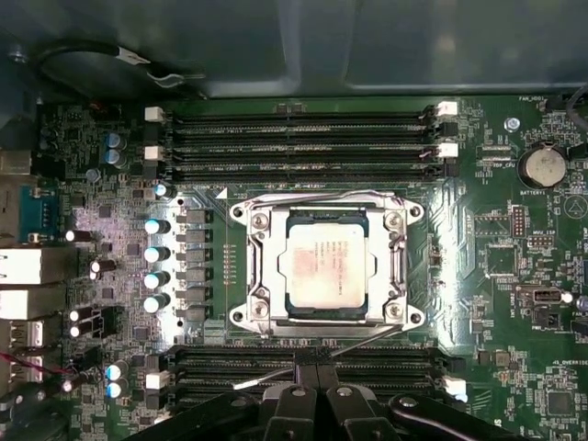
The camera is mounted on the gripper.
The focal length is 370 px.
Tell me how far into the scene point (83,232) sits, measured from the camera.
Options: 95 mm | 196 mm
196 mm

Which object lies further away from the lens, point (525,212) or point (310,375)?
Options: point (310,375) | point (525,212)
point (525,212)

What's the range from the camera to point (512,239)?
Options: 122 mm | 191 mm
191 mm

Compute the depth of point (18,405) in camera coordinates.
Options: 351 mm | 95 mm | 676 mm | 183 mm
183 mm

Work out how far point (556,72) is from the camera's viewpoint.
Options: 729 mm | 172 mm | 354 mm
172 mm

What's the distance from my viewpoint to point (280,113)?
Options: 59 mm | 194 mm | 354 mm | 107 mm
194 mm

